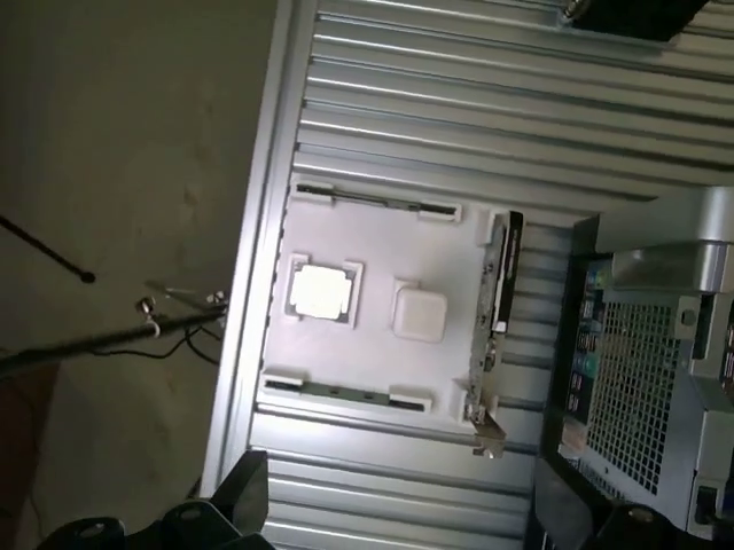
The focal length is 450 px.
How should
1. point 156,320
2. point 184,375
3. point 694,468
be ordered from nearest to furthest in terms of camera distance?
point 694,468
point 156,320
point 184,375

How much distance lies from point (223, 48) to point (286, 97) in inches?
42.05

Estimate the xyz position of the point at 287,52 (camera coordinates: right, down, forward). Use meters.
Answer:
(-0.073, -0.211, 0.414)

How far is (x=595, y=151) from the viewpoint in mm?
405

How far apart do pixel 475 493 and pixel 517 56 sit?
0.397m

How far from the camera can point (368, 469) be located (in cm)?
40.7

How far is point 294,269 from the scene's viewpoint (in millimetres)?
393

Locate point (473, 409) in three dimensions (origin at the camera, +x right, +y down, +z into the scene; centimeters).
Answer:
(8.1, 9.7, 33.9)

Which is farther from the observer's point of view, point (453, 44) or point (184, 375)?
point (184, 375)

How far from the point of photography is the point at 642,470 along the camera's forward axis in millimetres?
276

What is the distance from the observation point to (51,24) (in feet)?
4.347

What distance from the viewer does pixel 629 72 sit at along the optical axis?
404 mm

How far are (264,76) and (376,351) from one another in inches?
44.70

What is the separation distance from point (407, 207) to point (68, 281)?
50.46 inches

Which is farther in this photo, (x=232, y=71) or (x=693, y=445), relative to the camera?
(x=232, y=71)

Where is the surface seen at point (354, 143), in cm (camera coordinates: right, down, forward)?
(-1.0, -12.4, 41.1)

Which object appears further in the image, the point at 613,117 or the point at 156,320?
the point at 156,320

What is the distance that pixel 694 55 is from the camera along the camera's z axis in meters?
0.404

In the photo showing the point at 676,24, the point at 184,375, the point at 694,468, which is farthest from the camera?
the point at 184,375

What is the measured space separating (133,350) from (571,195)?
126.1 centimetres

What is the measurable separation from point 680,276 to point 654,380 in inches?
2.61

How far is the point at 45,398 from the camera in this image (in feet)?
4.148

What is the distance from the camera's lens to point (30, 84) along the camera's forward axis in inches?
52.07
